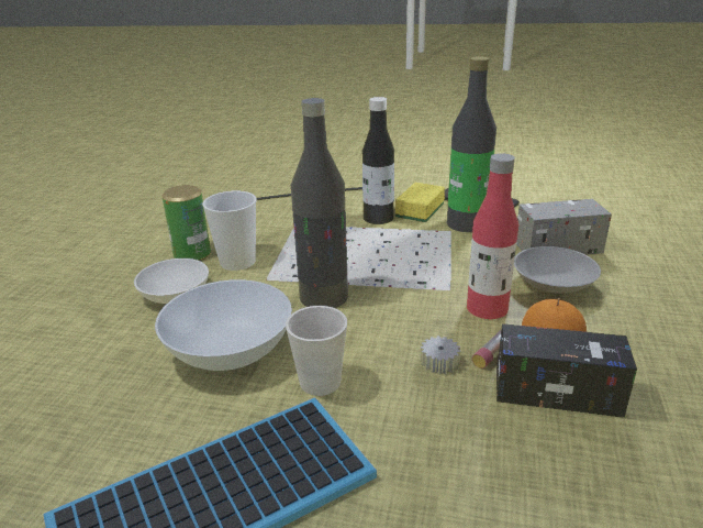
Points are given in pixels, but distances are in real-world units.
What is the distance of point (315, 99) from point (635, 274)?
1.893ft

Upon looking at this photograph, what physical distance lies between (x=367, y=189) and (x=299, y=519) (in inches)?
26.48

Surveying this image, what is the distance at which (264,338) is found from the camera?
2.681 ft

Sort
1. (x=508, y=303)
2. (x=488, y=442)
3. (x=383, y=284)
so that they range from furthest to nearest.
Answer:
(x=383, y=284)
(x=508, y=303)
(x=488, y=442)

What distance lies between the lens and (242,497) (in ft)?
1.88

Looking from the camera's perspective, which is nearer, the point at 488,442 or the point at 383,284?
the point at 488,442

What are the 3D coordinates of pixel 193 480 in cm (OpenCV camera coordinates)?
(-15.9, 21.7, 59.3)

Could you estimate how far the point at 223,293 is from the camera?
2.806 ft

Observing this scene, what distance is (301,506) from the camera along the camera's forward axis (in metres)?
0.57

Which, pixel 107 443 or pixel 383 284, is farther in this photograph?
pixel 383 284

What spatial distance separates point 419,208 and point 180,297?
50.5 cm

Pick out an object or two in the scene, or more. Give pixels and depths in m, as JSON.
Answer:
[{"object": "bowl", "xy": [224, 323], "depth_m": 0.846}, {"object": "battery", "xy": [487, 352], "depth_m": 0.757}, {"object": "keyboard", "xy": [233, 480], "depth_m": 0.595}]

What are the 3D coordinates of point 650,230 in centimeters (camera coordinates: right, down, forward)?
(54.1, -6.1, 109.0)

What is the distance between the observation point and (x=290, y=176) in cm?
138.0

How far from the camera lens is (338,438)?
2.094 feet

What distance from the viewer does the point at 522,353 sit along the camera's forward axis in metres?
0.67

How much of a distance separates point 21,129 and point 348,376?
1.56m

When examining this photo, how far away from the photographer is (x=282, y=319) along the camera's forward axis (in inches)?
31.79
